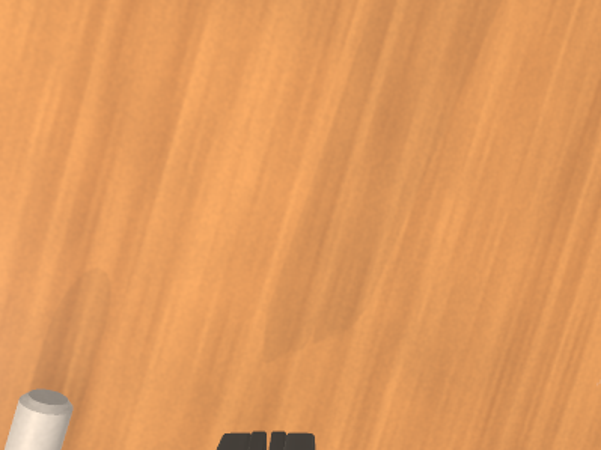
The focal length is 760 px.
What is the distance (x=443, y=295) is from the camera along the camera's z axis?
0.391ft

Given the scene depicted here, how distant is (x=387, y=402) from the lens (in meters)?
0.120

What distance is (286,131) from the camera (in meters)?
0.113

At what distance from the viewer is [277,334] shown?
11.7 centimetres

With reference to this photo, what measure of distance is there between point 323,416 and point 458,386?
0.074 feet

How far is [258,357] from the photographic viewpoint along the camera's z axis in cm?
11.7

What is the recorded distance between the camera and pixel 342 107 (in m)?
0.113

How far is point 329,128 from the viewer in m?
0.114

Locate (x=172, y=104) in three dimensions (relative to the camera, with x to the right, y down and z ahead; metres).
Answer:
(-0.018, -0.017, 0.110)

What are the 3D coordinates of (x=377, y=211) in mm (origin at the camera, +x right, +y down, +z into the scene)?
(12, -2, 116)

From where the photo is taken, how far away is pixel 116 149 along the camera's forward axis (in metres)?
0.110

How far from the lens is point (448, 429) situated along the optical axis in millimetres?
122

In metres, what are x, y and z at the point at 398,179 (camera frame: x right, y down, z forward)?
(0.015, -0.007, 0.116)
